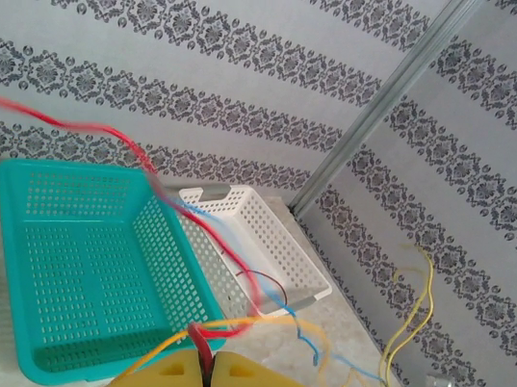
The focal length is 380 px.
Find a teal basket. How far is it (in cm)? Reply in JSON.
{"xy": [107, 279], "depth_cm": 61.5}
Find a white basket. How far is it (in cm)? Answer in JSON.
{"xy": [271, 252], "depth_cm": 82.1}
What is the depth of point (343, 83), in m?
0.802
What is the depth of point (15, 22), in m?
0.511
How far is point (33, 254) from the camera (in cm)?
58.4
